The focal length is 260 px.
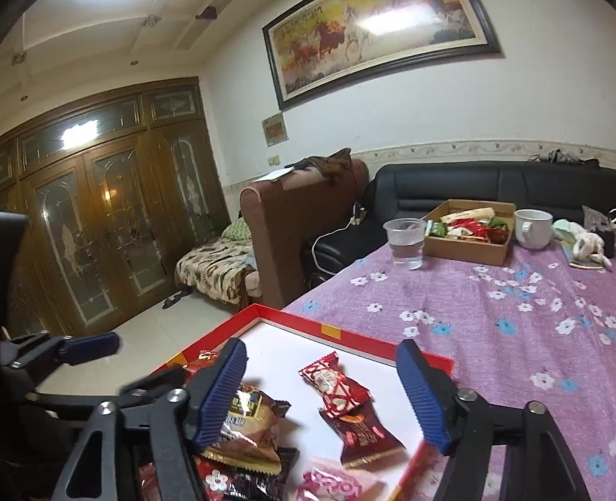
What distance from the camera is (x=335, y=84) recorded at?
5.794ft

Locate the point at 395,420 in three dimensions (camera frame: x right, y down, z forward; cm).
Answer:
(6.9, 13.4, 17.1)

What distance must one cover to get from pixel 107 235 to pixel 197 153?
1.459 metres

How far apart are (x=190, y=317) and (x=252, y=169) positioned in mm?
1687

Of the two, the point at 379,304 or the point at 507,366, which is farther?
the point at 379,304

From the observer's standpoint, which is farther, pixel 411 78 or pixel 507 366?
pixel 411 78

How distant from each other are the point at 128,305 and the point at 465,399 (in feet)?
10.295

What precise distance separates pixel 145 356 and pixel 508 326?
85.39 inches

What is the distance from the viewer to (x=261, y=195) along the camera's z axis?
125.2cm

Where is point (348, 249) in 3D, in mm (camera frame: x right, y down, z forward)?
(205, -7, 1345)

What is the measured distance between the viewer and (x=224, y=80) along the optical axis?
2.583 metres

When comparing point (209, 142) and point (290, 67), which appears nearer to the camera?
point (290, 67)

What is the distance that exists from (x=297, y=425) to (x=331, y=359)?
7.3cm

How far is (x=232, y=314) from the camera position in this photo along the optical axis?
6.554 ft

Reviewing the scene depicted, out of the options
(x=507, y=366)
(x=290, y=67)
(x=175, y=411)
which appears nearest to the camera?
(x=175, y=411)

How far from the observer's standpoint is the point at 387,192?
1.570m

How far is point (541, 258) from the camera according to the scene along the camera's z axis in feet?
1.076

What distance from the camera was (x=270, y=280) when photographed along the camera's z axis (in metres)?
1.455

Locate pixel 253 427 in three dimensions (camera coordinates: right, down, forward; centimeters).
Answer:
(-3.7, 11.4, 14.2)

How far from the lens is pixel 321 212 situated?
4.990 feet

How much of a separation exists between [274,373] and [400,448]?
0.498 ft

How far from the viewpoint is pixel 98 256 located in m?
2.145

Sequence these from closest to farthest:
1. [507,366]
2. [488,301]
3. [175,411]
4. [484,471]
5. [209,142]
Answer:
[484,471]
[175,411]
[507,366]
[488,301]
[209,142]
